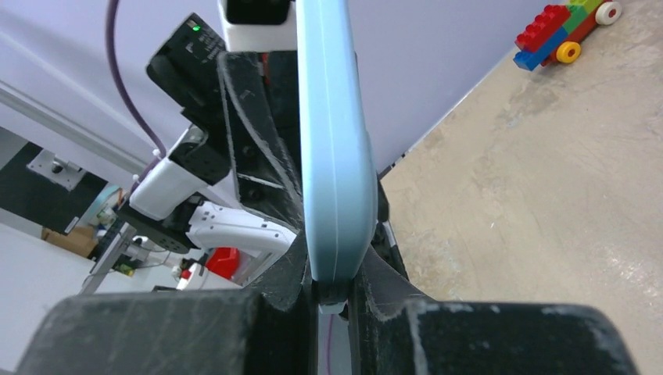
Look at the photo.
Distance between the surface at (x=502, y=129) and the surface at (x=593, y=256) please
24.8 centimeters.
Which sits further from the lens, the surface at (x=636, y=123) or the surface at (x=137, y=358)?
The surface at (x=636, y=123).
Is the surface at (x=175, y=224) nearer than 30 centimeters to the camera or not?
No.
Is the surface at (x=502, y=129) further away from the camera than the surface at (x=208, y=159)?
Yes.
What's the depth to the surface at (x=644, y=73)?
38.0 centimeters.
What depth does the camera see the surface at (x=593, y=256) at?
32.2 centimeters.
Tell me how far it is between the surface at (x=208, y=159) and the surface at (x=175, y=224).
22.5 centimeters.
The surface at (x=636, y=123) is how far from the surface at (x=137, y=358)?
47.7 centimeters.
